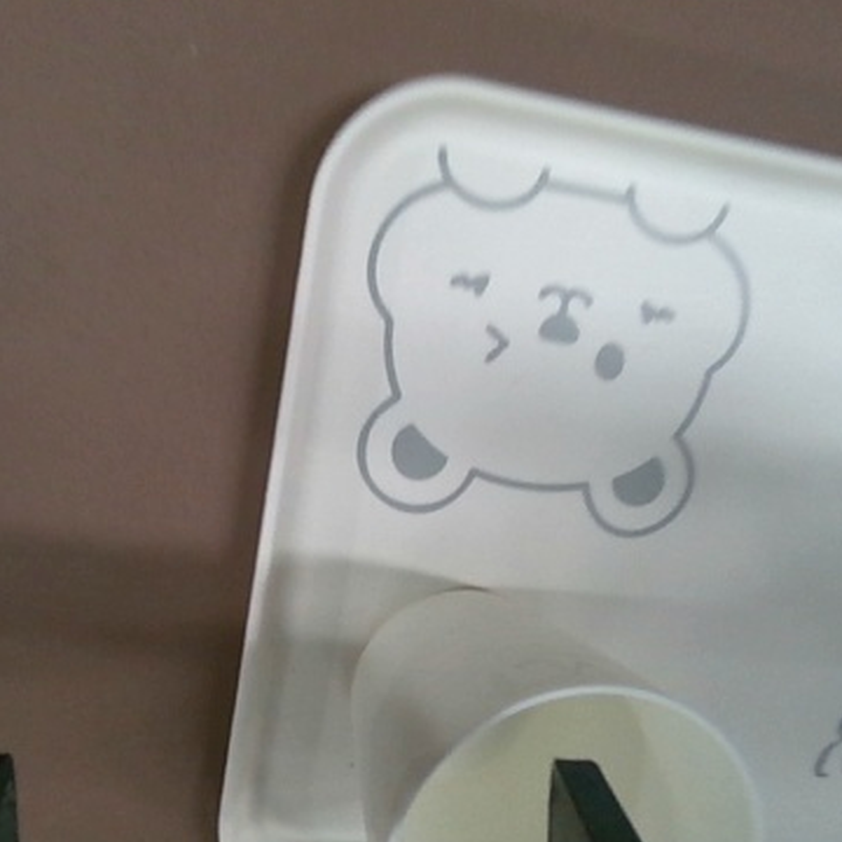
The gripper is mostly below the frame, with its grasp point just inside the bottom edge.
> Guess how far the cup at (475, 695) is from the lens. Measure in mm. Answer in a sentence.
The cup at (475, 695) is at a depth of 175 millimeters.
> Would the gripper have to move left or right to meet the tray at (709, 396)? Answer in a sentence.
In the photo, the tray at (709, 396) is found to the right of the gripper.
> In the image from the wrist camera, what shift lines the gripper up on the cup at (475, 695)? Measure in mm. Answer in a sentence.
Pointing the fingers straight at the cup at (475, 695) calls for a shift of 37 millimeters right and 17 millimeters up.
